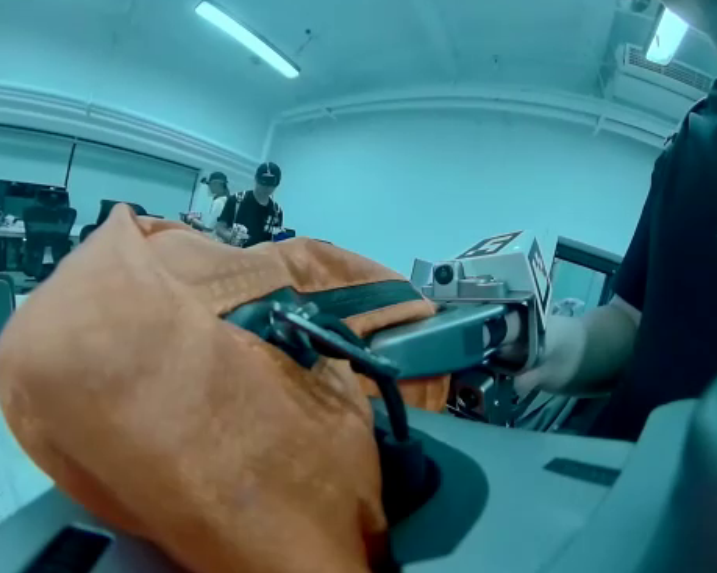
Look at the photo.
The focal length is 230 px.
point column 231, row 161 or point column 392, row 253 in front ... point column 392, row 253
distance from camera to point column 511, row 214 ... 1.87 metres
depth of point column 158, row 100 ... 1.69 metres
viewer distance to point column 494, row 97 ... 1.72 metres
